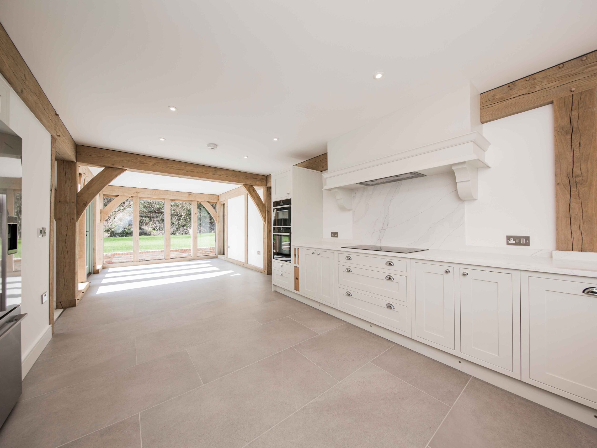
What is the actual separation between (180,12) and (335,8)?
3.17ft

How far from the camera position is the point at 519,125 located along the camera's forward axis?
2.17m

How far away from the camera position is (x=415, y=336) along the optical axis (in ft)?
7.19

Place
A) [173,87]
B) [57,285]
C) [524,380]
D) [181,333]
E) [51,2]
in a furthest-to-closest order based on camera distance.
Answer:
1. [57,285]
2. [181,333]
3. [173,87]
4. [524,380]
5. [51,2]

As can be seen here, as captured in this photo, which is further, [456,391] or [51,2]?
[456,391]

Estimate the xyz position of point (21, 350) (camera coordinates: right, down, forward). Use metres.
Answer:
(-2.27, 1.04, 1.84)

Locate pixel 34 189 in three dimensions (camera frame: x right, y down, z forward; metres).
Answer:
(-2.55, -0.33, 2.17)

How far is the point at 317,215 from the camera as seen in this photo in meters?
4.20

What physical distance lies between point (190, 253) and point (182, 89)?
7110mm

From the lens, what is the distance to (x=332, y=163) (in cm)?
343

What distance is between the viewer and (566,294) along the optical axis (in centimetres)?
148

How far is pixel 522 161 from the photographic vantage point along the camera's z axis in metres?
2.15

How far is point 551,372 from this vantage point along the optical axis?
1.52 m

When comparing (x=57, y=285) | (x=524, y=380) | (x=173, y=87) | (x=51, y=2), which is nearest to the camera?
(x=51, y=2)

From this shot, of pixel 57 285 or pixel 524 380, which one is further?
pixel 57 285

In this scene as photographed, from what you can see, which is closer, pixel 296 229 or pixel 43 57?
pixel 43 57

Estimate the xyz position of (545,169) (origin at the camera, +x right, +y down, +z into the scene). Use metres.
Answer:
(2.14, -0.47, 2.04)

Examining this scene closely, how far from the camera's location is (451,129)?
2230 millimetres

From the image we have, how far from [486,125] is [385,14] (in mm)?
1629

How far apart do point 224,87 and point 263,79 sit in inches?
15.8

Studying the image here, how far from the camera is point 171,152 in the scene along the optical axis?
13.3ft

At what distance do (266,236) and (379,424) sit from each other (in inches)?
186

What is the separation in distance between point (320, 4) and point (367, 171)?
1.77 m
